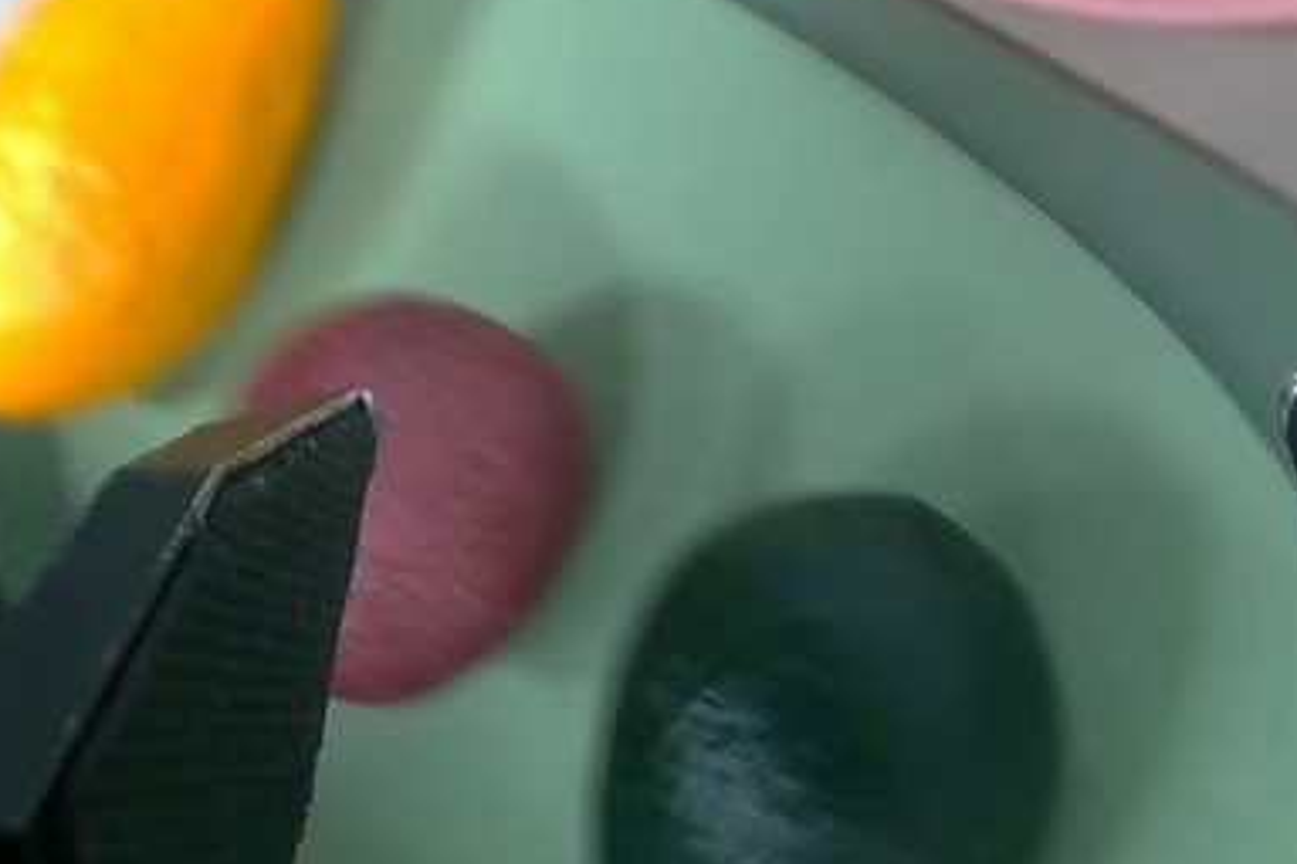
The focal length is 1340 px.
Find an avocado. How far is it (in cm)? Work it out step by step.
Position in the image: (831, 791)
Opposite edges: (604, 818), (1048, 818)
Apparent span = 1048 - 604 = 444 px
Actual span ~ 5.3 cm
Depth = focal length * actual span / apparent span = 1340 * 5.3 / 444 = 16.0 cm
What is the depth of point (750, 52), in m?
0.237
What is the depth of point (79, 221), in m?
0.243
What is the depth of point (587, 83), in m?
0.253
